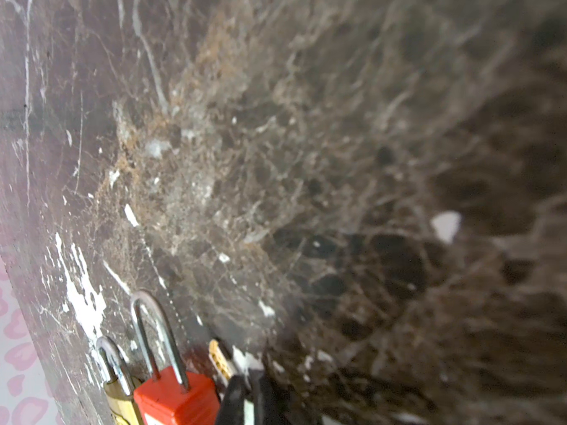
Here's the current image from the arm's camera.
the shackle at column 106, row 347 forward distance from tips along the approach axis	2.4 in
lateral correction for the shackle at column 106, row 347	left
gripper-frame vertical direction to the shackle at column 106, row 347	down
